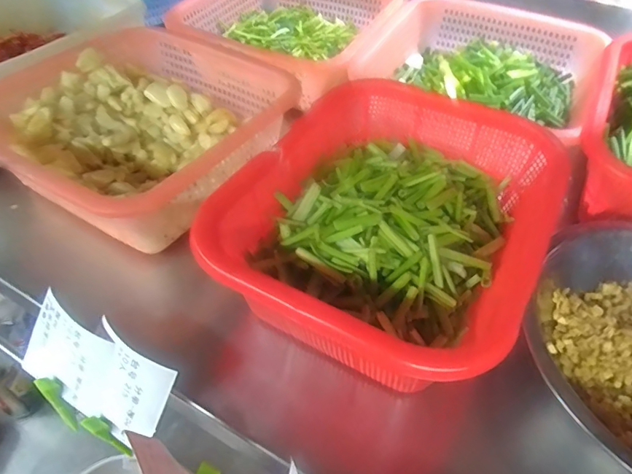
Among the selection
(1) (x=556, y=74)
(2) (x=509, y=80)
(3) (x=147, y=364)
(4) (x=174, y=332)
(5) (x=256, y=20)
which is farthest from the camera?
(5) (x=256, y=20)

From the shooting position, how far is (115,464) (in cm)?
65.5

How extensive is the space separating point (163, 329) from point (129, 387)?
10.3cm

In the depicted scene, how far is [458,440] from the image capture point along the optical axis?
300mm

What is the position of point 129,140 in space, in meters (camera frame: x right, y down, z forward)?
(-0.164, -0.085, 0.402)

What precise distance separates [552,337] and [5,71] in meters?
0.46

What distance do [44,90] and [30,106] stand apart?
2.1cm

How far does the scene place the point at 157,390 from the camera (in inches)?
9.88

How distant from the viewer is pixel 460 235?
29.8 centimetres

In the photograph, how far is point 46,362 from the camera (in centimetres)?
28.4

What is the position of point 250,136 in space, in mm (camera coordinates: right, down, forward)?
(-48, -74, 334)

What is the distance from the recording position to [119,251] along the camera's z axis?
1.158ft

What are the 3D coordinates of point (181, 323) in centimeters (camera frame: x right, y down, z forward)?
(-10.5, 6.8, 35.6)

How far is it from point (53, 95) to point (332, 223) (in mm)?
271

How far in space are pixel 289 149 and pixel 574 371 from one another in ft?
0.76

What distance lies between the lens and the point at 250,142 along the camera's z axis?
335 mm

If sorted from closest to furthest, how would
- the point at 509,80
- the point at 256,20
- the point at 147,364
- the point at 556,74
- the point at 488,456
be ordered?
1. the point at 147,364
2. the point at 488,456
3. the point at 509,80
4. the point at 556,74
5. the point at 256,20

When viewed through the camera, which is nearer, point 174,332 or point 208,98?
point 174,332

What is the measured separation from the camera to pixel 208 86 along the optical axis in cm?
45.0

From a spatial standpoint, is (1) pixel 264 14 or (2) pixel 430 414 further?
(1) pixel 264 14

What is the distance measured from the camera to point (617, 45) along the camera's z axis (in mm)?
412

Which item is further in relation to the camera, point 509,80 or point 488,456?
point 509,80

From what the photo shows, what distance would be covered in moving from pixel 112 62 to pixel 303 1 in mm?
257
